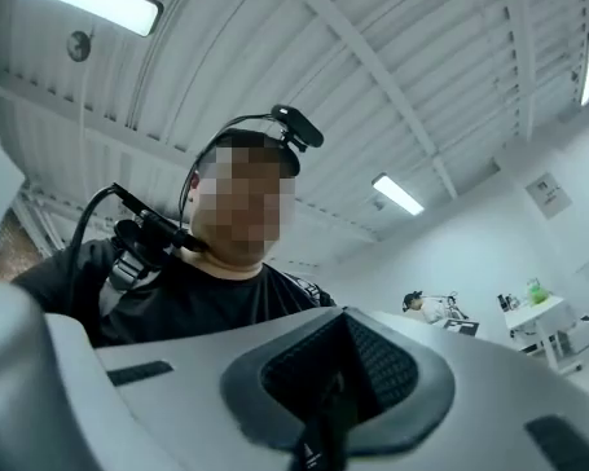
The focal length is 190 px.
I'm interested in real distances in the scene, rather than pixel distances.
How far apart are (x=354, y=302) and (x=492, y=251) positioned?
2.729 metres

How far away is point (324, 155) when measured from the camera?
202.8 cm

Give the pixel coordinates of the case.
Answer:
(313, 447)

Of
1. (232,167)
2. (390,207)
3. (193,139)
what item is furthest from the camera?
(390,207)

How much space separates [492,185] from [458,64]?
6.793 ft

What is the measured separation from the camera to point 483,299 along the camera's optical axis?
6.376 ft

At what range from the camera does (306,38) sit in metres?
1.005

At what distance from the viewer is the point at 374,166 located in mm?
2191

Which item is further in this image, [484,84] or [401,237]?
[401,237]

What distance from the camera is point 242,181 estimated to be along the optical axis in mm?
297

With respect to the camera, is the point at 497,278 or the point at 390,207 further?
the point at 390,207

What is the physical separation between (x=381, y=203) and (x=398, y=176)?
53.3cm

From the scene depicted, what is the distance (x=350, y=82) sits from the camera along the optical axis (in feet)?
4.260

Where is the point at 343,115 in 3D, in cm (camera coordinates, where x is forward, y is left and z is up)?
(159.1, -42.2, 113.0)

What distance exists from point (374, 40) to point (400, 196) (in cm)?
163.3

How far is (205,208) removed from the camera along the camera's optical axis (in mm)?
311

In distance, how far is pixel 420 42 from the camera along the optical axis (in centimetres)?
89.5

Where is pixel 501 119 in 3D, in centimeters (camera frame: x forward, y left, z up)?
(136.2, -264.6, 150.9)
